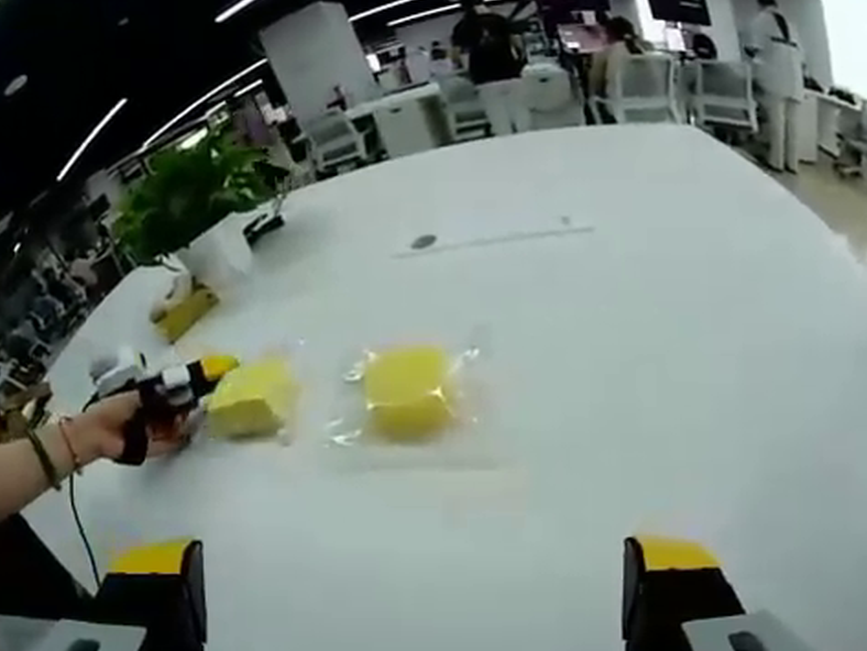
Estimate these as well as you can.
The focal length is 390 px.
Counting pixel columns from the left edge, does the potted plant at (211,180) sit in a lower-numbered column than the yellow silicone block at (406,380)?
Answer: yes
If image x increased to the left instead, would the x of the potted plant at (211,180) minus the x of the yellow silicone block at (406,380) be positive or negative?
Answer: positive
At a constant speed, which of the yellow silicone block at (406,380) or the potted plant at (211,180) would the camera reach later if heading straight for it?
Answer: the potted plant
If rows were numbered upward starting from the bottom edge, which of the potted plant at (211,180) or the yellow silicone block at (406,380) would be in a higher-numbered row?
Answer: the potted plant
